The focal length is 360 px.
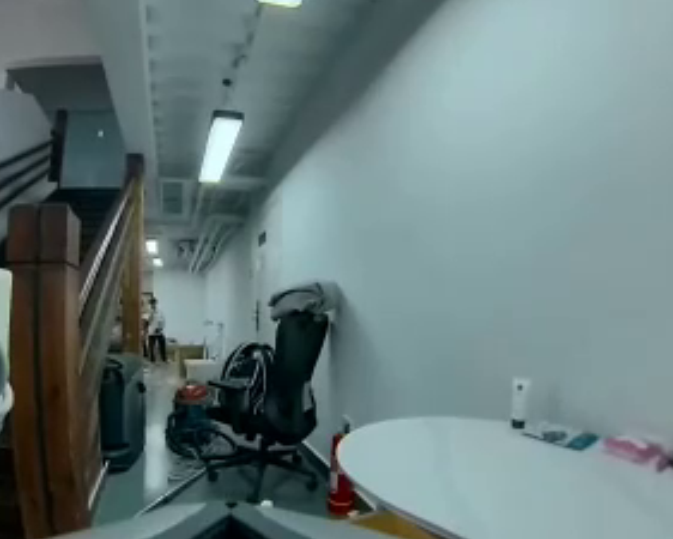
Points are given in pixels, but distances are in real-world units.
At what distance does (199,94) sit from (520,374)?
240.6 cm

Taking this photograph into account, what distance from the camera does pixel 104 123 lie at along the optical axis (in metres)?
4.35

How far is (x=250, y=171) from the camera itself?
3438 mm

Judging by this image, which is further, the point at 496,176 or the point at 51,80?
the point at 51,80

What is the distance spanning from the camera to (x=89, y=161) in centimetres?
420.5

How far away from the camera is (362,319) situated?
5.787 ft

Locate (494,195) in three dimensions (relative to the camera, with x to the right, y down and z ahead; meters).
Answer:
(0.470, -0.222, 1.104)

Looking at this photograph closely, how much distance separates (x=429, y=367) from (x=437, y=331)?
132 mm

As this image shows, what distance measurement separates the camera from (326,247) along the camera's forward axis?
218.1 centimetres

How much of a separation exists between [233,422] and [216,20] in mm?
2096

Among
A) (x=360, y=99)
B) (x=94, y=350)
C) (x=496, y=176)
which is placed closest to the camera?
(x=496, y=176)

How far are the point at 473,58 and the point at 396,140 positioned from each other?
0.48m

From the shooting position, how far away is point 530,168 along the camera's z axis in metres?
0.99

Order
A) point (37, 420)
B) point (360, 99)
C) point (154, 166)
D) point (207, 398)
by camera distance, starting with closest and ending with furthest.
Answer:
point (37, 420), point (360, 99), point (207, 398), point (154, 166)

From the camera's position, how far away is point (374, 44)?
5.572 feet

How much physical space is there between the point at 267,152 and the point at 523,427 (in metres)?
3.04

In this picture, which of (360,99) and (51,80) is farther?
(51,80)

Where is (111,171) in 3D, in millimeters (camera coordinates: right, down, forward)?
(-2990, -1466, 4349)

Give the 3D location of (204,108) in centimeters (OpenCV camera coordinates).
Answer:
(-88.7, -118.6, 244.5)

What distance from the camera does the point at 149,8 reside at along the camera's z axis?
4.824 feet

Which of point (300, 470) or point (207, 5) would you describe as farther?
point (300, 470)

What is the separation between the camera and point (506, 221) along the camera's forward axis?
1.06 metres

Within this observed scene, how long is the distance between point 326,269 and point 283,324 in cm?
54.8
